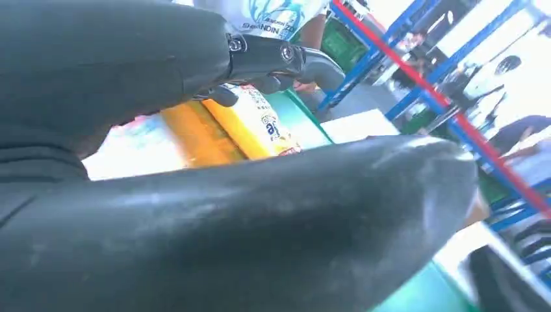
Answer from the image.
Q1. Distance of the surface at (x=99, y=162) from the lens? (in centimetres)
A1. 27.6 cm.

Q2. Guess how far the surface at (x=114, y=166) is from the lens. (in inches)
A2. 11.1 in.

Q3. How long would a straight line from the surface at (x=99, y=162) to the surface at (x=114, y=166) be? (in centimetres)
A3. 1.4 cm.

